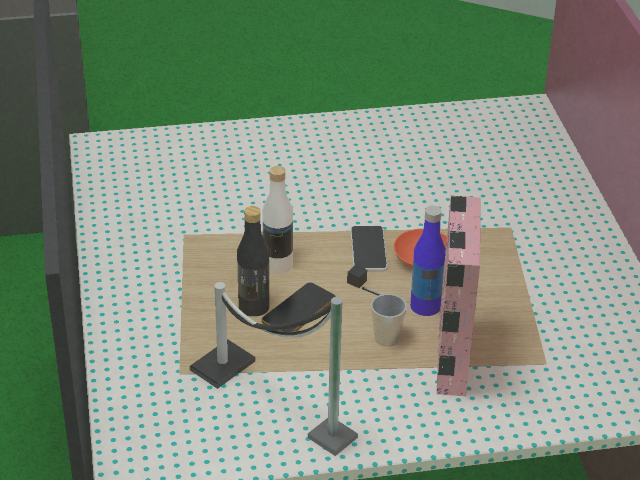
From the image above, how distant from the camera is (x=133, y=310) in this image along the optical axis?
276.0 centimetres

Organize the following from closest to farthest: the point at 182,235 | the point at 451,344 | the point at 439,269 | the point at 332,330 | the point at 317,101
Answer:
the point at 332,330, the point at 451,344, the point at 439,269, the point at 182,235, the point at 317,101

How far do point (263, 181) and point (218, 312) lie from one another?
1.999ft

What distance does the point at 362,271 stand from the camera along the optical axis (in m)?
2.817

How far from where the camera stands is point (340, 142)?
126.70 inches

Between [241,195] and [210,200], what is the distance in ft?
0.221

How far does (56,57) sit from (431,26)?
1.686 m

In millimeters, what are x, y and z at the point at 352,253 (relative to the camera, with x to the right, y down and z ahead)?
(65, 27, 2895)

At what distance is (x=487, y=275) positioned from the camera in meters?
2.857

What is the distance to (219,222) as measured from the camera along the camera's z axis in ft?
9.781

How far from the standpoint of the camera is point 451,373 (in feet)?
8.385

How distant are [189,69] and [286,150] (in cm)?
163.3

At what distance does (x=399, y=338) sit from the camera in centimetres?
270.1

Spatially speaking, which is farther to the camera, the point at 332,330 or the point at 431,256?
the point at 431,256

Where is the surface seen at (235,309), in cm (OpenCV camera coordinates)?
(-14.8, 12.1, 251.6)

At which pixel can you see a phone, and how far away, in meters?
[369, 247], 2.909 meters

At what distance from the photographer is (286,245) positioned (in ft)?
9.227

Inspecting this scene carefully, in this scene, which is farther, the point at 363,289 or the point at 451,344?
the point at 363,289
